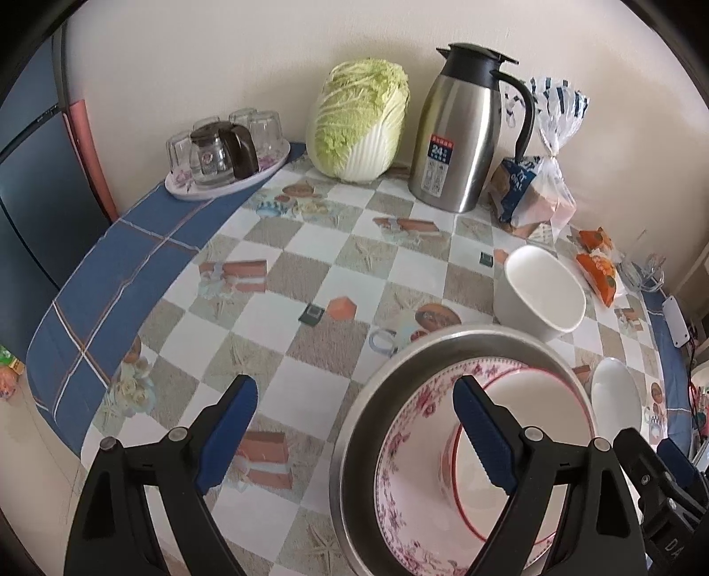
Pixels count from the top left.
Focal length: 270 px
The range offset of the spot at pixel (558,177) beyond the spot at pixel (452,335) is 9.5 centimetres.
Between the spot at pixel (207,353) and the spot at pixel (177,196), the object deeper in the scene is the spot at pixel (177,196).
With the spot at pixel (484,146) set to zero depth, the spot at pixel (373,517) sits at -19.0 centimetres.
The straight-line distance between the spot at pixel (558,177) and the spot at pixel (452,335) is 33.5 centimetres.
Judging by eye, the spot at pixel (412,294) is 29.9 centimetres from the camera.
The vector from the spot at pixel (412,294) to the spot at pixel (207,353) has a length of 22.8 centimetres.
